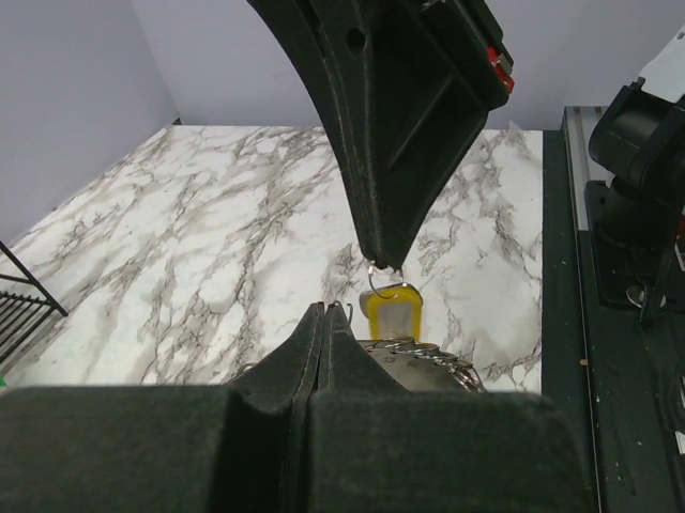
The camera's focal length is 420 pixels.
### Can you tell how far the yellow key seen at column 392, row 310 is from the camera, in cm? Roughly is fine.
That's 17 cm.

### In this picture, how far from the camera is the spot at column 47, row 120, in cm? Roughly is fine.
Its depth is about 64 cm.

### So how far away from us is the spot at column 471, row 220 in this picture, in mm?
I'd estimate 491 mm.

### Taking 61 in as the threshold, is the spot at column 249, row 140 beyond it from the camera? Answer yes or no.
No.

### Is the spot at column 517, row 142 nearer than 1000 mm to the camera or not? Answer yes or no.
Yes.

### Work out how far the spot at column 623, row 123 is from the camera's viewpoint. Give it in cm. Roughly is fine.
Roughly 35 cm.

